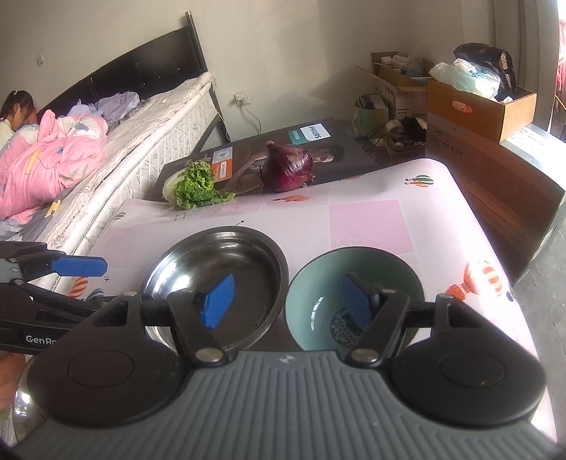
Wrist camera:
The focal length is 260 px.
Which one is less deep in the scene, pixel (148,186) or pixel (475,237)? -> pixel (475,237)
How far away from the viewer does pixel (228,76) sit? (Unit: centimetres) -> approximately 151.4 centimetres
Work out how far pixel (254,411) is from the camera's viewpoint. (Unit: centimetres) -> approximately 4.0 centimetres
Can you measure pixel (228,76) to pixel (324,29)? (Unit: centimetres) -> approximately 68.3 centimetres
